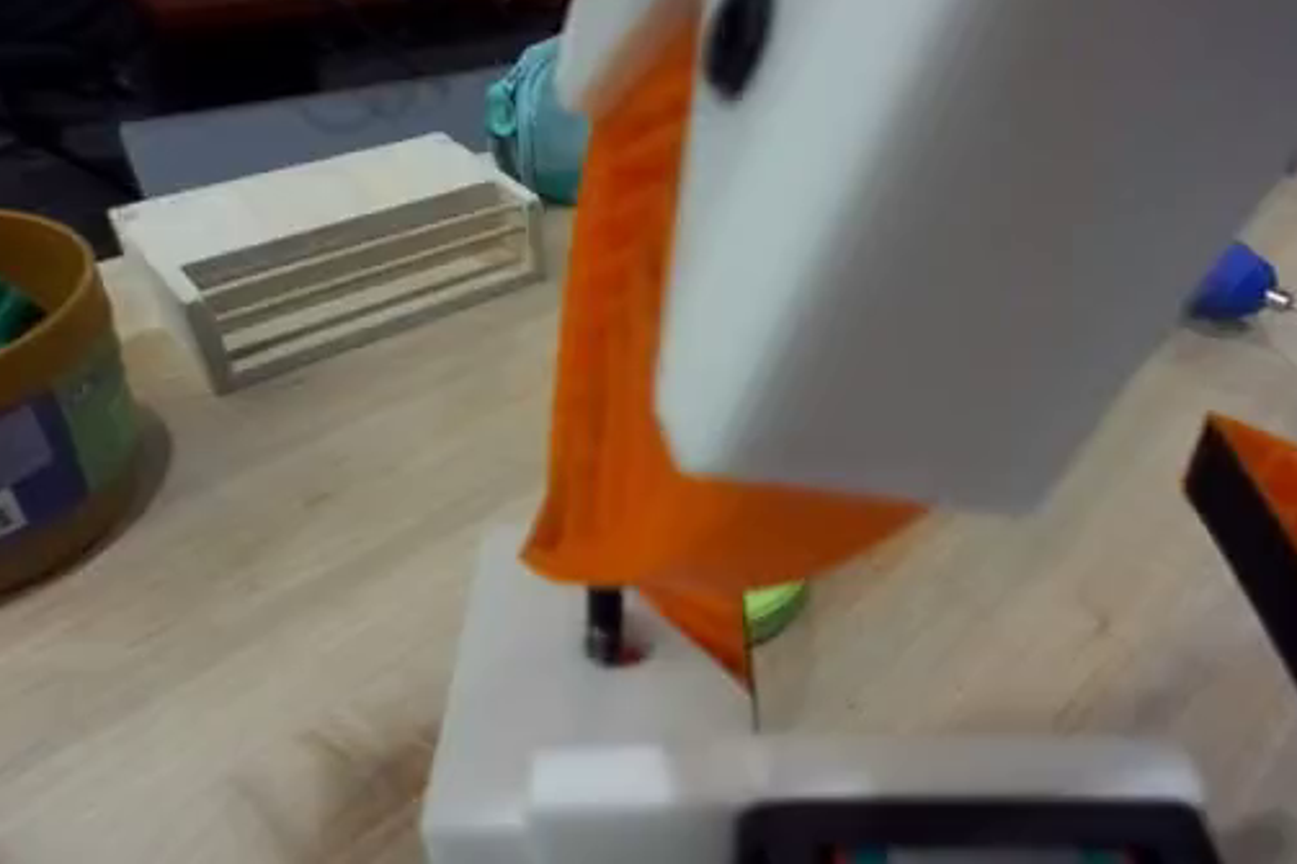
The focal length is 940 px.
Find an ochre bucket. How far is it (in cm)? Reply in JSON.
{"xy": [37, 416], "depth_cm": 31.9}
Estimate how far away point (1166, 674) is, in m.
0.35
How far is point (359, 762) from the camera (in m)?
0.30
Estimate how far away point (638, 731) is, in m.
0.14
